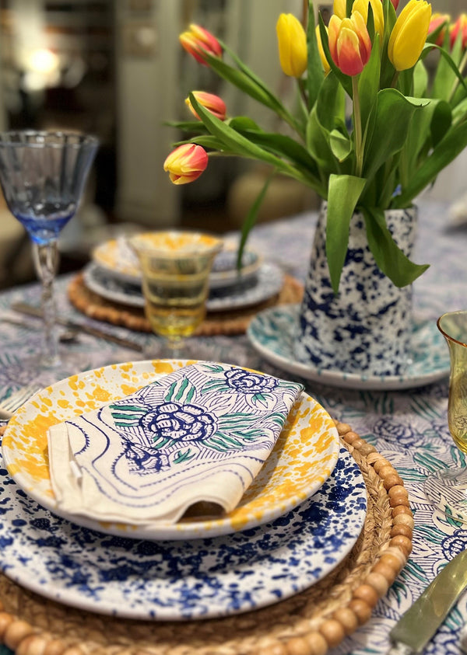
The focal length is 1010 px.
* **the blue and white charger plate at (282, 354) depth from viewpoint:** 4.2 feet
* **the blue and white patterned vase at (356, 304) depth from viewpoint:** 4.0 feet
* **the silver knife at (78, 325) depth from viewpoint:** 4.6 feet
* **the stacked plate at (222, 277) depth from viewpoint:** 4.8 feet
